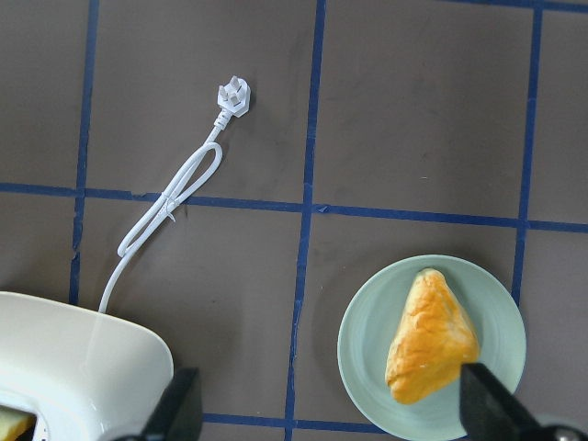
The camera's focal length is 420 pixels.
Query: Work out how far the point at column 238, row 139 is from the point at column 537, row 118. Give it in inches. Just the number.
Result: 12.8
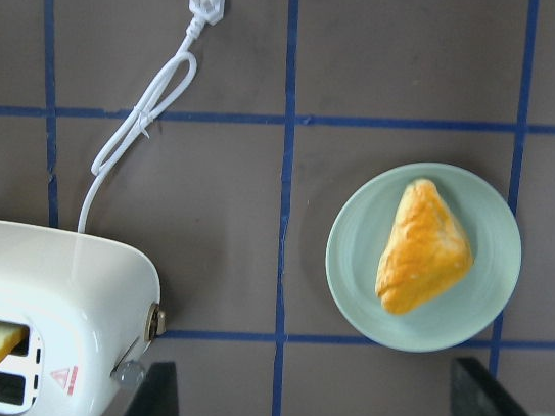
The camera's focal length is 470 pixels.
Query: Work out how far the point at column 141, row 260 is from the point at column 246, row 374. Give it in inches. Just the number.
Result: 6.9
